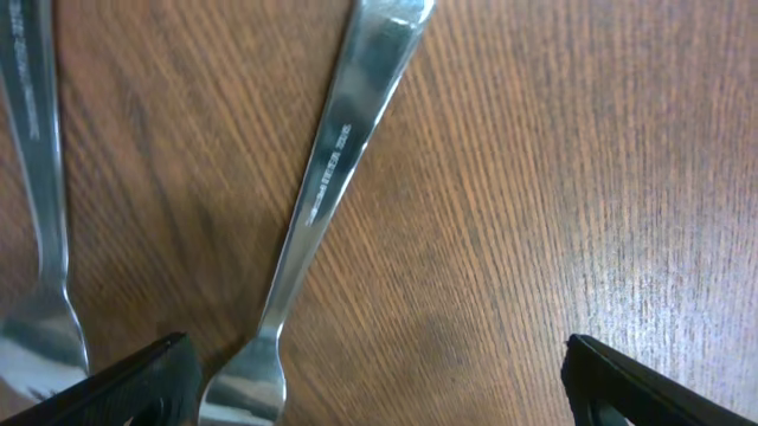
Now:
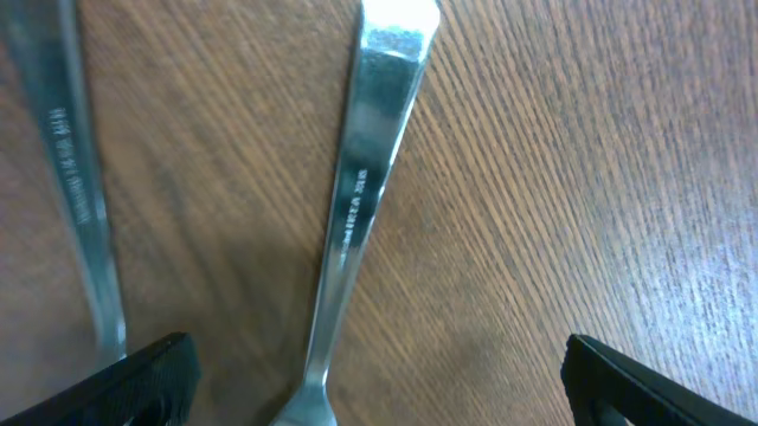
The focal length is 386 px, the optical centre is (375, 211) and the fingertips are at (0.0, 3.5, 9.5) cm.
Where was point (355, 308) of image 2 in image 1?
[318, 266]
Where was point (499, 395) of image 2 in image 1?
[445, 367]
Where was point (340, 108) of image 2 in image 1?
[332, 59]
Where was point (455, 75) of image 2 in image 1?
[452, 42]
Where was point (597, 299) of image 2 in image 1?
[550, 286]
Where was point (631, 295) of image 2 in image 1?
[581, 285]
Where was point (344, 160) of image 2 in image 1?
[328, 113]
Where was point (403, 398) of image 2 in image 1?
[353, 360]
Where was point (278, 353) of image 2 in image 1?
[234, 303]
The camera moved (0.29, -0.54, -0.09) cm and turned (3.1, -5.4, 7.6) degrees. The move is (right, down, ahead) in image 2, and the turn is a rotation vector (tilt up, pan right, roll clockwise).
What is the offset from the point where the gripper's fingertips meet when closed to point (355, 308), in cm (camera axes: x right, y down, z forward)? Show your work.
In image 1: (318, 266)
Lens distortion: small
Without the rotation = (318, 266) rotated by (-3.1, 5.4, -7.6) degrees = (363, 292)
Disparity in y = 292 - 308 = -16 px
Pixels from centre = 292 - 211 = 81 px
Depth = (focal length × move down - pixels from centre × move ahead) / disparity = (386 × (-0.54) - 81 × (-0.09)) / (-16) = (-208.44 - (-7.29)) / (-16) = -201.15 / (-16) = 12.6 cm
Right of the camera = (x - centre x) × depth / focal length = (355 - 375) × 12.6 / 386 = -0.7 cm
Down from the camera = (y - centre y) × depth / focal length = (308 - 211) × 12.6 / 386 = 3.2 cm
Offset = (right, down, depth) - fingertips = (-0.7, 3.2, 12.6) - (0.0, 3.5, 9.5) = (-0.7, -0.3, 3.1) cm
Between the fingers? no
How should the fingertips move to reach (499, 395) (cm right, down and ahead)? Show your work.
In image 1: (445, 367)
Lens distortion: small
Without the rotation = (445, 367) rotated by (-3.1, 5.4, -7.6) degrees = (508, 382)
Disparity in y = 382 - 395 = -13 px
Pixels from centre = 382 - 211 = 171 px
Depth = (focal length × move down - pixels from centre × move ahead) / disparity = (386 × (-0.54) - 171 × (-0.09)) / (-13) = (-208.44 - (-15.39)) / (-13) = -193.05 / (-13) = 14.9 cm
Right of the camera = (x - centre x) × depth / focal length = (499 - 375) × 14.9 / 386 = 4.8 cm
Down from the camera = (y - centre y) × depth / focal length = (395 - 211) × 14.9 / 386 = 7.1 cm
Offset = (right, down, depth) - fingertips = (4.8, 7.1, 14.9) - (0.0, 3.5, 9.5) = (4.8, 3.6, 5.4) cm
Between the fingers? no
